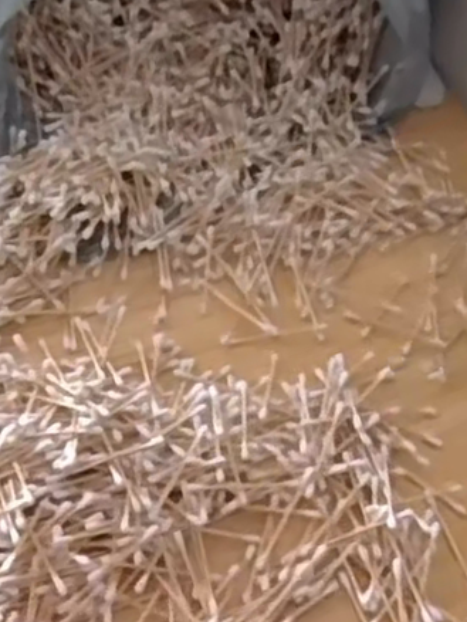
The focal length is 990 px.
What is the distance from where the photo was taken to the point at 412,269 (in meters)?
0.69

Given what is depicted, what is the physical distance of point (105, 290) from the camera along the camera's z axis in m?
0.65

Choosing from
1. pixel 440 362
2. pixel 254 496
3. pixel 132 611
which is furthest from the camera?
pixel 440 362

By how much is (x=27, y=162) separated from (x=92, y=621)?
0.32 m

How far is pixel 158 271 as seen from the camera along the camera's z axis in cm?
66.4

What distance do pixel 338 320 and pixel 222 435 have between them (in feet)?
0.45

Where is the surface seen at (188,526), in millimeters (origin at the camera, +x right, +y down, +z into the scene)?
(-25, 117, 531)

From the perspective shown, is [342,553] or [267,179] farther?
[267,179]

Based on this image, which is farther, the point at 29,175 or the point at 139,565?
the point at 29,175

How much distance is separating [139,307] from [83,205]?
0.260ft

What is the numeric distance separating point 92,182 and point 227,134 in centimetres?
12.3

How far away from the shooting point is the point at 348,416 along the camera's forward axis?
0.59 m

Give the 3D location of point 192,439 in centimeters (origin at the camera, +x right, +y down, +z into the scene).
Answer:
(-2.4, 7.4, 56.4)

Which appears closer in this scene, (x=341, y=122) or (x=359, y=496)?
(x=359, y=496)

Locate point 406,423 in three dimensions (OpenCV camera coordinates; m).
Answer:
(0.104, 0.069, 0.611)

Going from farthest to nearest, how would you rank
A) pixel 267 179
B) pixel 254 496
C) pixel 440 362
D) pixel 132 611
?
pixel 267 179 > pixel 440 362 > pixel 254 496 > pixel 132 611

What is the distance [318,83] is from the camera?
0.78 meters

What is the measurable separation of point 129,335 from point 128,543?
152mm

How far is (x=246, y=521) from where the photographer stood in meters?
0.57

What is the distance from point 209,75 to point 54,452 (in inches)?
14.12

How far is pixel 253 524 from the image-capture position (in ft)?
1.86

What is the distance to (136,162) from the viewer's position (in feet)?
2.24

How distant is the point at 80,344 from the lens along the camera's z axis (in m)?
0.61
